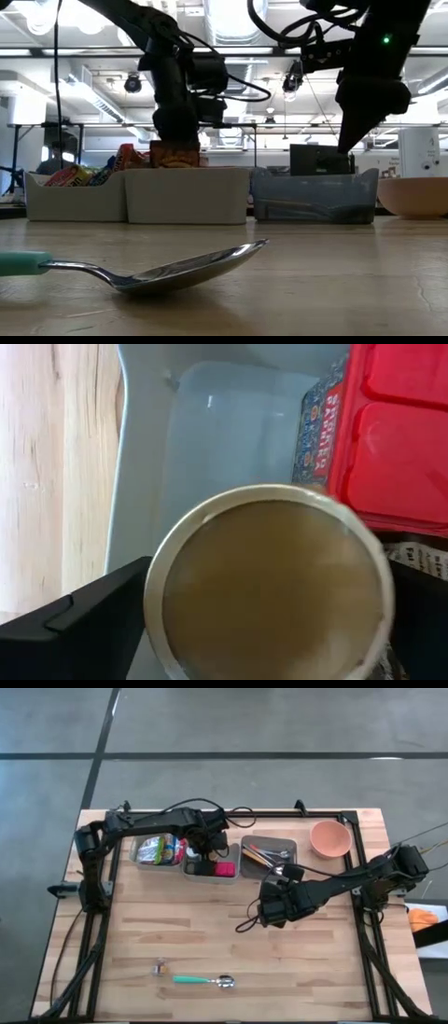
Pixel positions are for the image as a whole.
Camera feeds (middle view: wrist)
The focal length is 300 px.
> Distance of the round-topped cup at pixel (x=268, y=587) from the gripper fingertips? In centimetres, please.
about 3.1 centimetres
